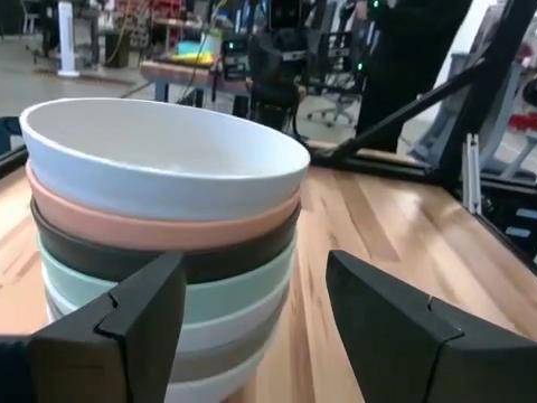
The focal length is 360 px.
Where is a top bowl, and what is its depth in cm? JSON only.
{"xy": [214, 157], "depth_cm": 26.8}
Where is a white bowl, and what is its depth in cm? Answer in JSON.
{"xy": [207, 335], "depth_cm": 16.5}
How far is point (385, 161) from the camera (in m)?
0.76
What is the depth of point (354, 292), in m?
0.09
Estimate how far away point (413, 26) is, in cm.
154.1
